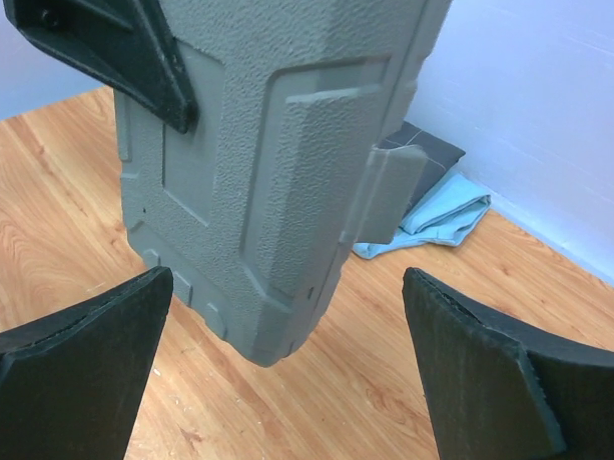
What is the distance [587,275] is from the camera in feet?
1.720

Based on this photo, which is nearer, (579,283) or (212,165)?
(212,165)

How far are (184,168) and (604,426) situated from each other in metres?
0.143

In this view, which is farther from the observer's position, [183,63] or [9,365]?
[183,63]

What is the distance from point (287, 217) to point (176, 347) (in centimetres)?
34.1

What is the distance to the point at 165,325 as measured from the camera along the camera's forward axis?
0.426m

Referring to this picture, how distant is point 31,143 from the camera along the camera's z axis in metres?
0.592

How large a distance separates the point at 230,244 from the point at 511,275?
1.548ft

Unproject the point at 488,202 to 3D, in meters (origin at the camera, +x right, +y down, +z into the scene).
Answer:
(0.266, -0.041, 0.572)

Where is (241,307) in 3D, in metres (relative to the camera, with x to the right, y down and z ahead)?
(-0.028, 0.033, 0.165)

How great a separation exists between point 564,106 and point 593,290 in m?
0.241

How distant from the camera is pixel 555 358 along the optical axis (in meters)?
0.065

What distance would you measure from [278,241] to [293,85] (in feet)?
0.168

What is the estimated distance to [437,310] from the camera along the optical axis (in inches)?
4.49

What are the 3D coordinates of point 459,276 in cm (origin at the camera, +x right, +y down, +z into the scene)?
(19.6, 6.0, 50.4)

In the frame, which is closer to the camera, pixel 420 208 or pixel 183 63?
pixel 183 63

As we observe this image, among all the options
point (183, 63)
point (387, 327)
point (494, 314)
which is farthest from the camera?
point (387, 327)

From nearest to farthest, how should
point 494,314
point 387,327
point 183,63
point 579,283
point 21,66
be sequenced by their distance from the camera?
point 494,314 → point 183,63 → point 387,327 → point 579,283 → point 21,66

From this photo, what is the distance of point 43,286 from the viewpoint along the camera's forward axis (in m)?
0.441

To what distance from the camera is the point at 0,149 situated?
576 millimetres

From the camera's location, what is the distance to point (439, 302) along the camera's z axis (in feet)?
0.368

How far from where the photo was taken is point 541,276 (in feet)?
1.693

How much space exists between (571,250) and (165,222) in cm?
57.1
